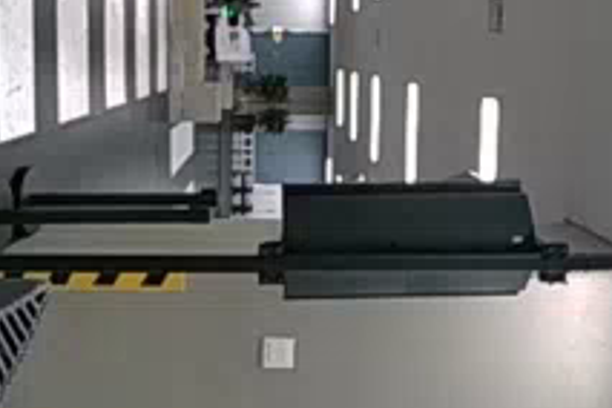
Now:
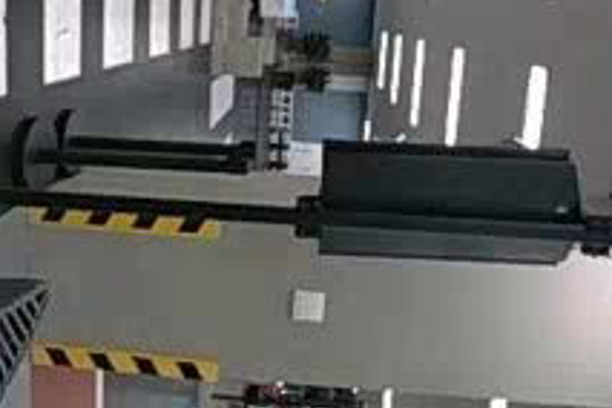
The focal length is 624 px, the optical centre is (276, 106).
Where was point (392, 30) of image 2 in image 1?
[347, 68]
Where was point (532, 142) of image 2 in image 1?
[488, 173]
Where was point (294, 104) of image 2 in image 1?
[255, 146]
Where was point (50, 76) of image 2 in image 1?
[4, 134]
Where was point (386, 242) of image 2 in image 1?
[350, 283]
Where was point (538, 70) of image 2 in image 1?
[490, 101]
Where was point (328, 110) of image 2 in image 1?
[290, 150]
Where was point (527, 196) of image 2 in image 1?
[483, 229]
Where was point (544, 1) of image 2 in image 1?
[488, 35]
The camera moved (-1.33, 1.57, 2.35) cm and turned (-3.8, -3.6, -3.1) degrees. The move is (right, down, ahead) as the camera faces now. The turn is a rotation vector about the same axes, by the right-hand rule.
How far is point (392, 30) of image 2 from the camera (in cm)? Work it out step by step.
In image 1: (347, 68)
Lens distortion: small
With the camera's turn undone = (347, 68) rotated by (3.8, 3.6, 3.1) degrees = (391, 31)
Shift in x = 391 - 392 = -1 px, too small to triangulate
Estimated depth ≈ 975.7 cm
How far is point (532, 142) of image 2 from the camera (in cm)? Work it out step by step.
In image 1: (488, 173)
Lens distortion: small
With the camera's turn undone = (488, 173) rotated by (3.8, 3.6, 3.1) degrees = (528, 145)
Shift in x = 528 - 532 = -4 px, too small to triangulate
Estimated depth ≈ 439.5 cm
